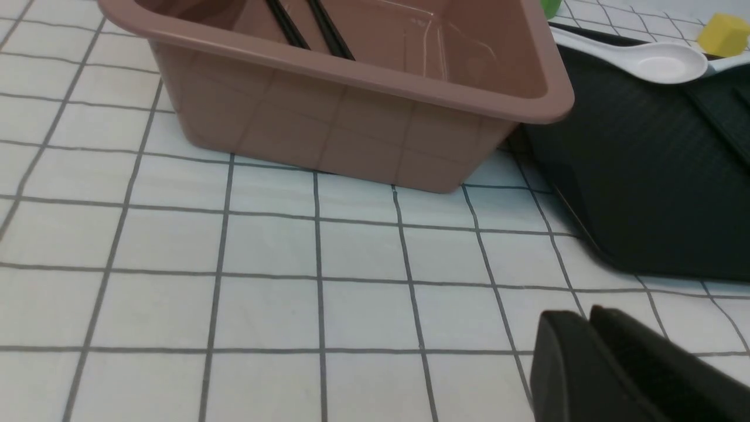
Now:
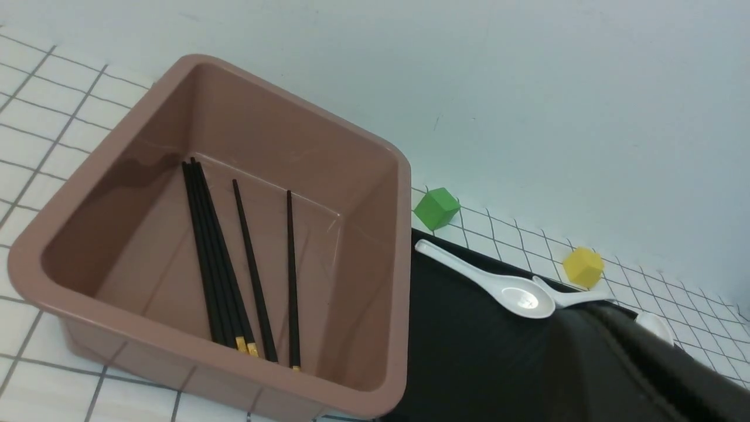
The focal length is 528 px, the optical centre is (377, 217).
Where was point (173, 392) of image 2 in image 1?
[309, 173]
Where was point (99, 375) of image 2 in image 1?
[228, 163]
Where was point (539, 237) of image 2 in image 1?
[663, 19]
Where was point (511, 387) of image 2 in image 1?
[677, 149]
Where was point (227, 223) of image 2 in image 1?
[317, 30]
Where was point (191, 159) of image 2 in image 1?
out of view
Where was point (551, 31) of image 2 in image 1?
out of view
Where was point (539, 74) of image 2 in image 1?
out of view
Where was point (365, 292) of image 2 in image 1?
[490, 51]
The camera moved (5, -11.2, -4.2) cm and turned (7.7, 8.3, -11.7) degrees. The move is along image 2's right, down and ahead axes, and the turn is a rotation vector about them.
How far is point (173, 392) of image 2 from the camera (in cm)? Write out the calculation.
Match in image 1: (309, 173)
Lens distortion: small
Corrected for the turn = (309, 173) rotated by (-7.7, -8.3, 11.7) degrees = (233, 222)
Shift in y = 222 − 392 = -170 px
Pixels from centre = 222 − 217 = 5 px
Depth = (focal length × move down − pixels from centre × move ahead) / shift = (528 × (-11.2) − 5 × (-4.2)) / (-170) = (-5913.6 − (-21)) / (-170) = -5892.6 / (-170) = 34.7 cm
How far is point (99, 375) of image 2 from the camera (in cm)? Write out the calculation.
Match in image 1: (228, 163)
Lens distortion: small
Corrected for the turn = (228, 163) rotated by (-7.7, -8.3, 11.7) degrees = (151, 194)
Shift in y = 194 − 375 = -181 px
Pixels from centre = 194 − 217 = -23 px
Depth = (focal length × move down − pixels from centre × move ahead) / shift = (528 × (-11.2) − (-23) × (-4.2)) / (-181) = (-5913.6 − 96.6) / (-181) = -6010.2 / (-181) = 33.2 cm
